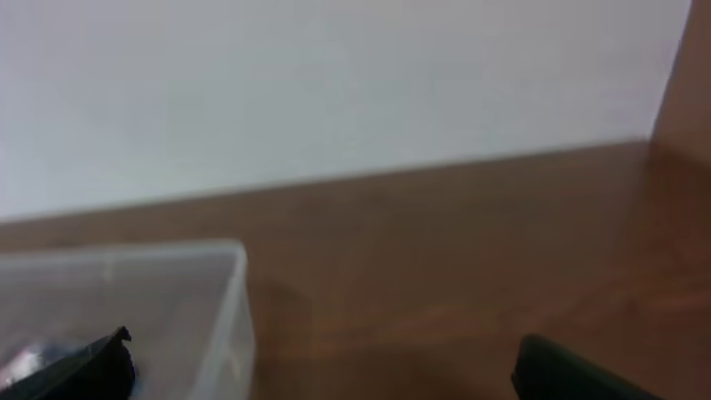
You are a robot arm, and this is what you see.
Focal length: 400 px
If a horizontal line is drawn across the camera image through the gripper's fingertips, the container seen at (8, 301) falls above it.
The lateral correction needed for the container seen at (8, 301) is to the left.
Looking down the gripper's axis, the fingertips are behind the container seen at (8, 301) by 0.203 metres.
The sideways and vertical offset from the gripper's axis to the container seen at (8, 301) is 0.264 metres to the left and 0.130 metres down.
